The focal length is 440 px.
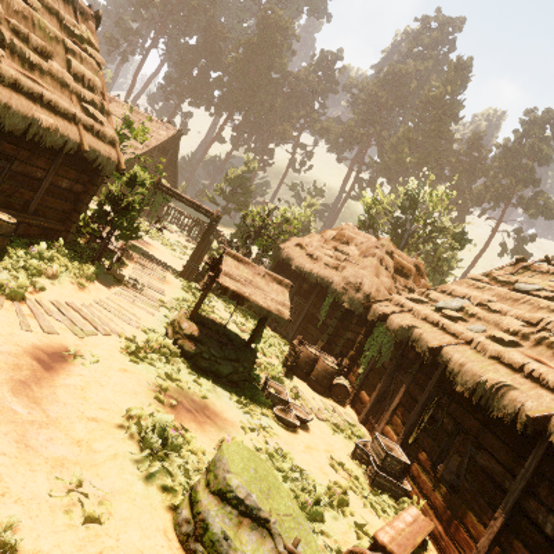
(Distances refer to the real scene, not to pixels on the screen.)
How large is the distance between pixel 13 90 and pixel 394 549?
1259cm

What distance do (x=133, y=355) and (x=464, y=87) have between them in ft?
214

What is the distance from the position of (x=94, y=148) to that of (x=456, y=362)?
12022 millimetres

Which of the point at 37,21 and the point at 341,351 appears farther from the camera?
the point at 341,351

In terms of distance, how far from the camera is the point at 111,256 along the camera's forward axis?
55.9 ft

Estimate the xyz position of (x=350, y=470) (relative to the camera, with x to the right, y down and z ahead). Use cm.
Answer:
(161, 434, 1089)

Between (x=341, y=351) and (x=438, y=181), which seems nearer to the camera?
(x=341, y=351)

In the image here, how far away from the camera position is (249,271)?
1183 centimetres

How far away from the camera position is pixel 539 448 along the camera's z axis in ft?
28.6

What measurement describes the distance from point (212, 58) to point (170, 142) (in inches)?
1155

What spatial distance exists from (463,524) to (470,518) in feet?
0.66

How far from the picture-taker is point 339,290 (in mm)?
18929

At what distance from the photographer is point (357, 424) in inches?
588

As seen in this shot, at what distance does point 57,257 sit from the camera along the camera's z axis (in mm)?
12371

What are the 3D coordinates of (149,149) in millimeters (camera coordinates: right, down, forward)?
(-10072, -10100, 33239)

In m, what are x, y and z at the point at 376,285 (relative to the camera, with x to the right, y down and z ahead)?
(4.01, 0.23, 18.77)

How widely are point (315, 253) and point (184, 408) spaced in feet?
44.0

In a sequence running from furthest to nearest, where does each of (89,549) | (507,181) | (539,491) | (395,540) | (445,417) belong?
(507,181)
(445,417)
(539,491)
(395,540)
(89,549)

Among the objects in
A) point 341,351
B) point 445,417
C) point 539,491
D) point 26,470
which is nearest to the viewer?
point 26,470

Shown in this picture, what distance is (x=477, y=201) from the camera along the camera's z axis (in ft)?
191

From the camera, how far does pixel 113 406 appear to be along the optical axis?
7.56 m

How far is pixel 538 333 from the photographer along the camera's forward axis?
11.7 metres

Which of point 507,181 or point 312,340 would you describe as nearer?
point 312,340
